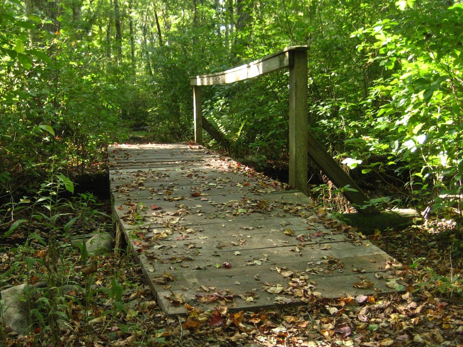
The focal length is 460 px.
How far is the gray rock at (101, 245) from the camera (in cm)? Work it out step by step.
Opposite edges: (85, 244), (113, 244)
Real size: about 33.5 cm
Apparent size = 113 - 85 = 28 px
Depth = focal length * real size / apparent size = 460 * 33.5 / 28 = 550.4 cm
